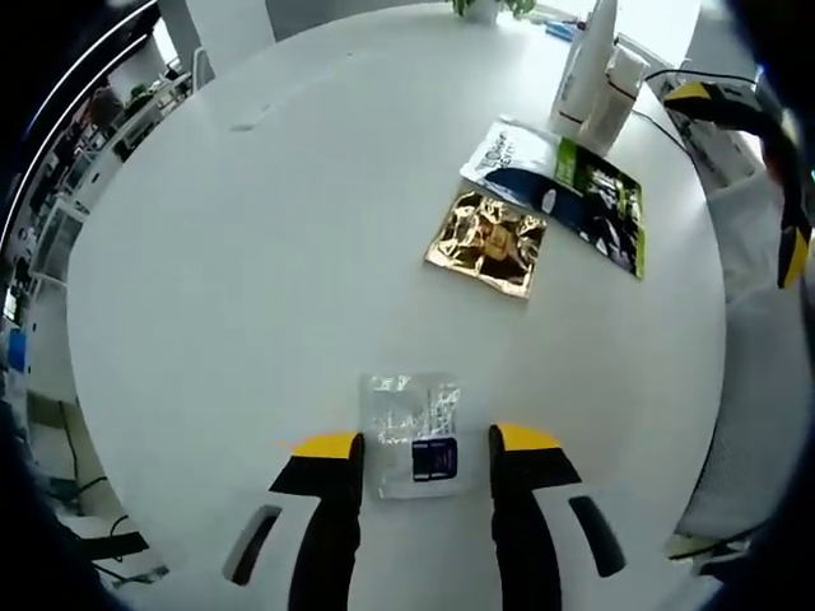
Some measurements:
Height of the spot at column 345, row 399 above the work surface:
0 in
